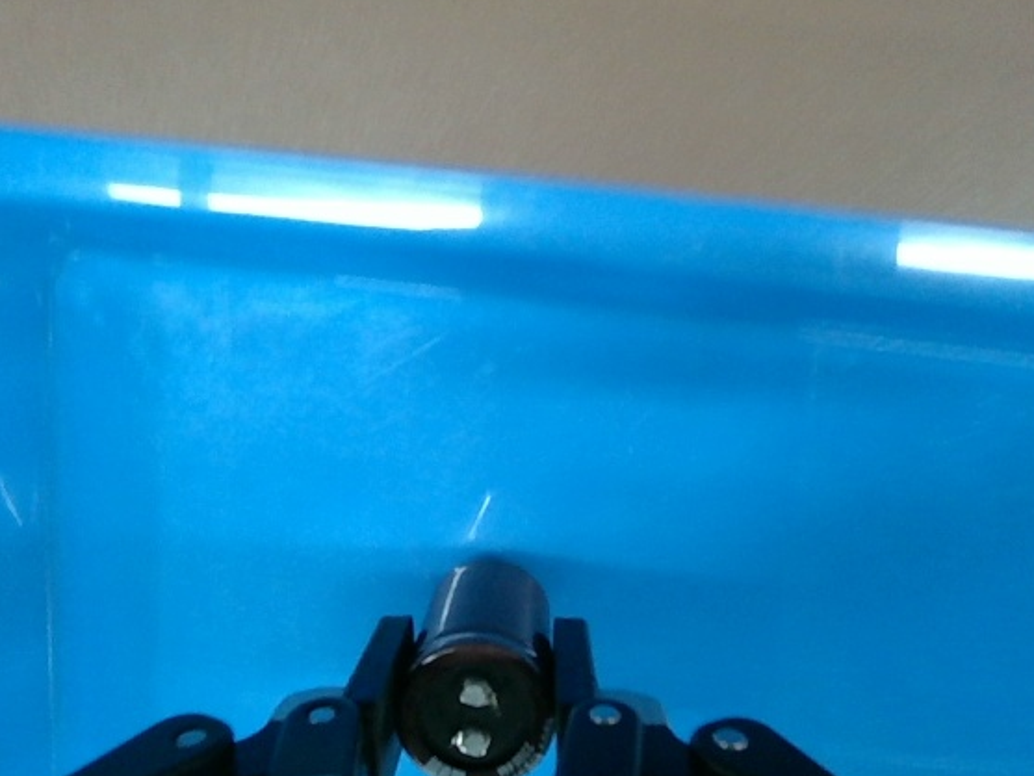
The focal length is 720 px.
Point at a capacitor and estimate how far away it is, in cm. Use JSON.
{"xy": [476, 702], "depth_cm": 13.2}
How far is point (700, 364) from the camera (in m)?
0.17
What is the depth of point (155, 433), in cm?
18.3
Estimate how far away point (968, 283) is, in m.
0.15
